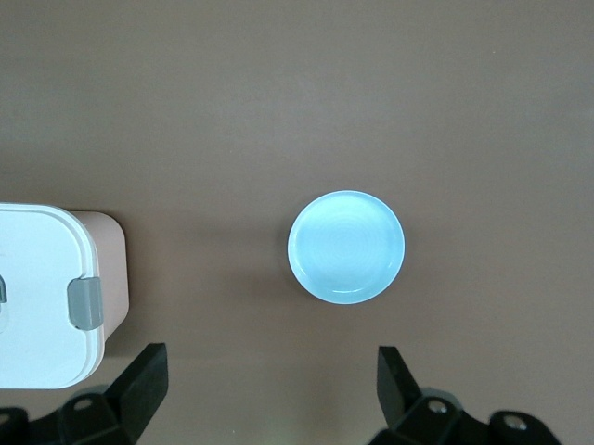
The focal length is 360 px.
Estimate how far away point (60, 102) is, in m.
0.546
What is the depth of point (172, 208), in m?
0.574
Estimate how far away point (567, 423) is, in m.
0.635
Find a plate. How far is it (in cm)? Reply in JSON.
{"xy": [345, 249], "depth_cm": 58.1}
